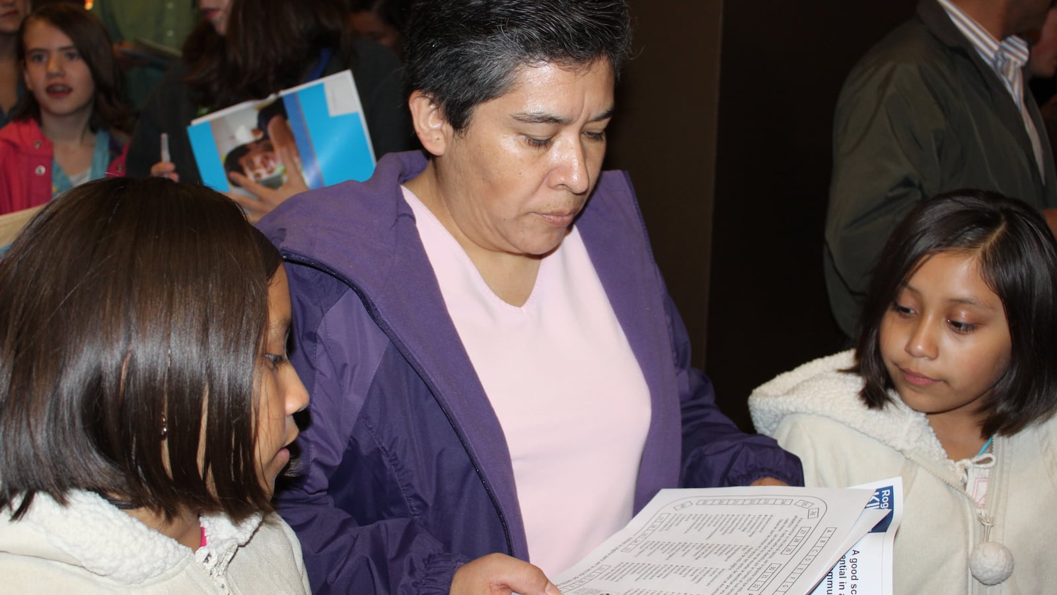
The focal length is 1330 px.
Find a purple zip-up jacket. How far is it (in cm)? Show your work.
Pixel: (433, 401)
Opposite edges: (306, 385), (797, 461)
Size in pixels = √((797 - 306)² + (461 - 385)²) = 497 px
True size ≈ 43.0 cm
Distance = focal length × true size / size in pixels = 1330 × 43.0 / 497 = 115.1 cm
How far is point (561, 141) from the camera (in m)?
1.177
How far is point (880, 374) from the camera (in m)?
1.421
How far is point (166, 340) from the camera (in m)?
0.938
